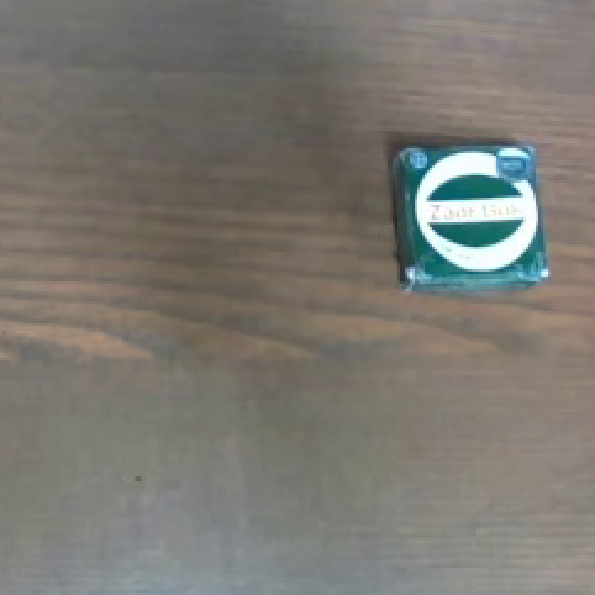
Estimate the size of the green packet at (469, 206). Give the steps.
Real size ≈ 6.6 cm
Edge pixels: (465, 147), (476, 290)
Size in the image = √((476 - 465)² + (290 - 147)²) = 143 px
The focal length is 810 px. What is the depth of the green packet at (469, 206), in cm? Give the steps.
Depth = focal length × real size / size in the image = 810 × 6.6 / 143 = 37.4 cm
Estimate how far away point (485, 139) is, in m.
0.395
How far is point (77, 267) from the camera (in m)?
0.366
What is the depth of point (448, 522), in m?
0.364
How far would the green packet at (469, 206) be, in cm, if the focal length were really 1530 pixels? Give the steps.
Depth = focal length × real size / size in the image = 1530 × 6.6 / 143 = 70.6 cm
